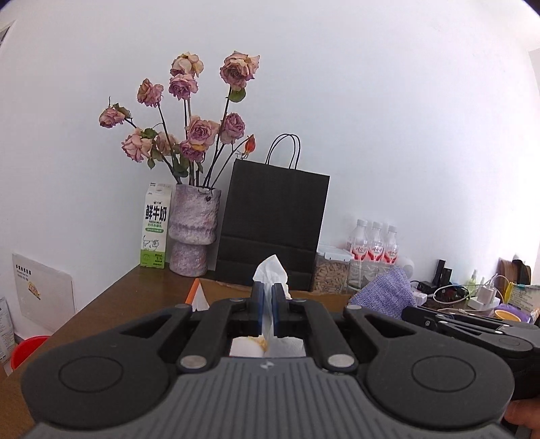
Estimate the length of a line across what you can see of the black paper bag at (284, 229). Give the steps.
Real size ≈ 24.9 cm
Endpoints: (223, 219), (319, 236)
Size in the image = √((319 - 223)² + (236 - 219)²) = 97 px
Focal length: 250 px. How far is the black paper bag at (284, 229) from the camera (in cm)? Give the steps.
Depth = focal length · real size / size in the image = 250 · 24.9 / 97 = 64.2 cm
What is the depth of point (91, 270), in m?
0.725
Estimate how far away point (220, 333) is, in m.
0.073
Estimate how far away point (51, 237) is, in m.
0.696
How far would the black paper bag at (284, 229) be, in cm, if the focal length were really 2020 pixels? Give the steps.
Depth = focal length · real size / size in the image = 2020 · 24.9 / 97 = 518.5 cm
